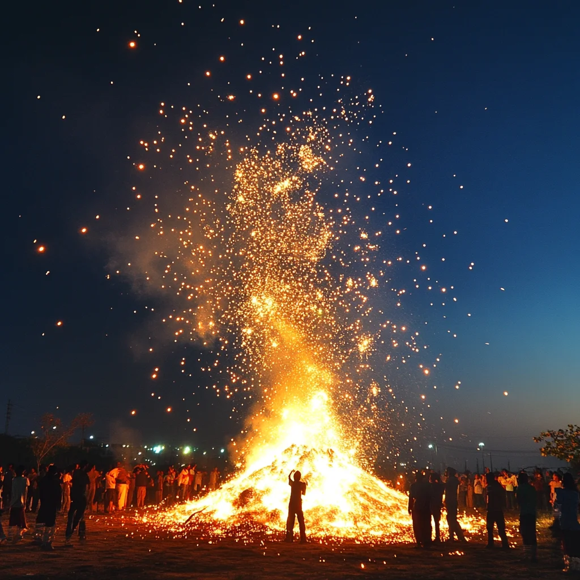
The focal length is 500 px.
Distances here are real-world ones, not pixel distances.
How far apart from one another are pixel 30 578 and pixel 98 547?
3.38 meters

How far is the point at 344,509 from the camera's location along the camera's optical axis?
51.5 ft

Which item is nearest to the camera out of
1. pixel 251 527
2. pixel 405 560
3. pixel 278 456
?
pixel 405 560

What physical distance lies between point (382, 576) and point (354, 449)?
18.7 metres

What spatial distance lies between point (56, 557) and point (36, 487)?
935cm

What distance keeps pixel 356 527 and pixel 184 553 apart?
6.29 meters

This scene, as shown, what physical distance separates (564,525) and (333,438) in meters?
14.9

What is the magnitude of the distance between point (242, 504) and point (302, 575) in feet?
29.1

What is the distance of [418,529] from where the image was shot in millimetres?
11297

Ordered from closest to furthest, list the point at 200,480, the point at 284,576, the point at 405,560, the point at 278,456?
1. the point at 284,576
2. the point at 405,560
3. the point at 278,456
4. the point at 200,480

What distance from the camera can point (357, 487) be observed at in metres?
17.7

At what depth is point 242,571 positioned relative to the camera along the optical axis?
8.48 meters

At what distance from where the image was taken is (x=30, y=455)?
152 ft

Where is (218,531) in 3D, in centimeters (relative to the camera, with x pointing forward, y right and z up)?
(1370, -195, -657)

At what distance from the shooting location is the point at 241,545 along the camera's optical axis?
1145cm

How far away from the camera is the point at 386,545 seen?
11656 mm

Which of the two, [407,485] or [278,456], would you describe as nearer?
[278,456]

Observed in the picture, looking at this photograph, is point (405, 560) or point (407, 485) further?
point (407, 485)

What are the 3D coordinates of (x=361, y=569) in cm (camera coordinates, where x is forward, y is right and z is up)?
(878, 125, -488)

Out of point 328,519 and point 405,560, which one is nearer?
point 405,560

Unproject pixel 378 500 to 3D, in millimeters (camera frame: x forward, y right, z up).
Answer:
(17062, 3008, -7141)

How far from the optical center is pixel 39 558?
9.02m

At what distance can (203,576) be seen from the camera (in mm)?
7938
